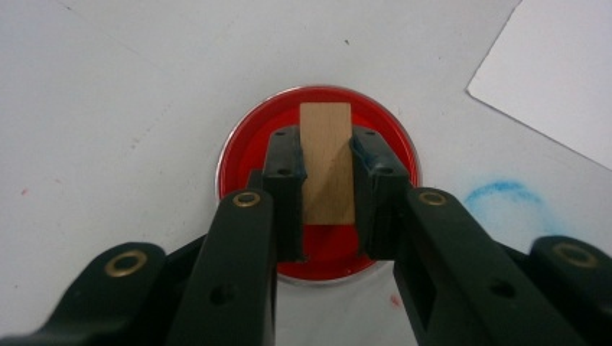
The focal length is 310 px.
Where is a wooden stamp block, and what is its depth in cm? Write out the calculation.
Position in the image: (328, 162)
Endpoints: (324, 102), (328, 224)
Span in pixels = sqrt((328 - 324)^2 + (224 - 102)^2) = 122 px
Physical span: about 4.0 cm
Distance from the camera = focal length * physical span / span in pixels = 310 * 4.0 / 122 = 10.2 cm
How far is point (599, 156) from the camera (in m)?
0.13
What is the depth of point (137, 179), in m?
0.14
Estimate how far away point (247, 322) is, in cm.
4.6
